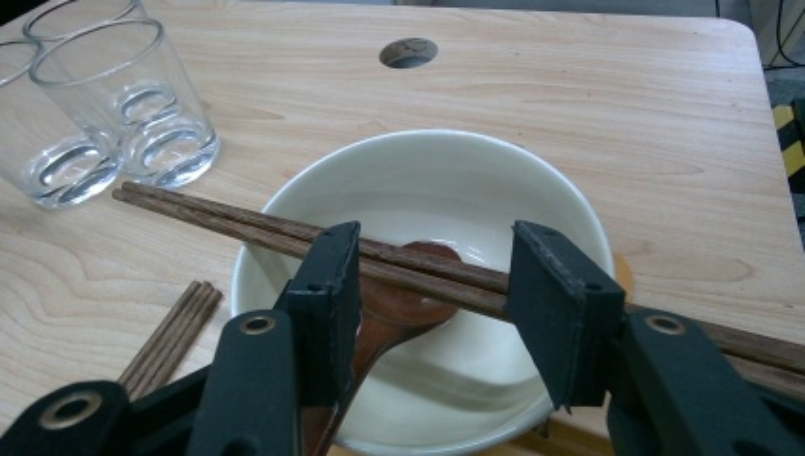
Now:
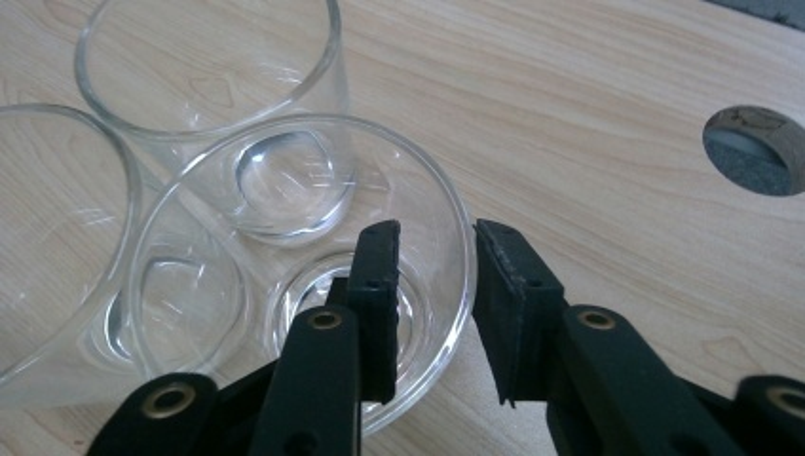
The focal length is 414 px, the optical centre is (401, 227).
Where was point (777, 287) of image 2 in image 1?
[402, 99]
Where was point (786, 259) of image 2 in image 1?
[410, 88]
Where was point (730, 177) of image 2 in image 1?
[391, 66]
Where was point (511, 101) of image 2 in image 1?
[280, 62]
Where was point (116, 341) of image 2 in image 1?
[47, 177]
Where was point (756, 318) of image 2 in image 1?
[388, 112]
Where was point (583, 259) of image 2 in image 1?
[305, 110]
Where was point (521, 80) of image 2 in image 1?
[287, 53]
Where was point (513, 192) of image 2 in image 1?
[273, 94]
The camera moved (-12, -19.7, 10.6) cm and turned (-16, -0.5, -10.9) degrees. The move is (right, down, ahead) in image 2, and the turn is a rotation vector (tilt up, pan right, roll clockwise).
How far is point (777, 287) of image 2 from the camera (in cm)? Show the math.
Same point in image 1: (402, 99)
Lens distortion: small
With the camera's turn undone = (402, 99) rotated by (16, 0.5, 10.9) degrees = (446, -40)
Disparity in x = 446 - 777 = -331 px
Pixels from centre = 446 - 401 = 45 px
Depth = (focal length · move right - pixels from centre · move ahead) / disparity = (414 · (-12) - 45 · 10.6) / (-331) = (-4968 - 477) / (-331) = -5445 / (-331) = 16.5 cm
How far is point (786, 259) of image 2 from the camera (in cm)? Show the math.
Same point in image 1: (410, 88)
Lens distortion: small
With the camera's turn undone = (410, 88) rotated by (16, 0.5, 10.9) degrees = (457, -52)
Disparity in x = 457 - 786 = -329 px
Pixels from centre = 457 - 401 = 56 px
Depth = (focal length · move right - pixels from centre · move ahead) / disparity = (414 · (-12) - 56 · 10.6) / (-329) = (-4968 - 593.6) / (-329) = -5561.6 / (-329) = 16.9 cm
